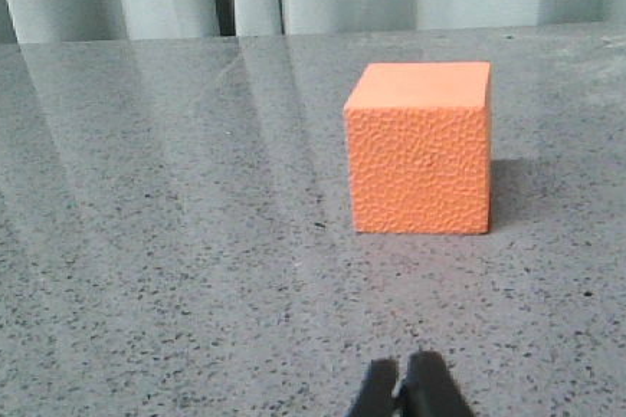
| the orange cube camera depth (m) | 0.288 |
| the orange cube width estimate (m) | 0.058 |
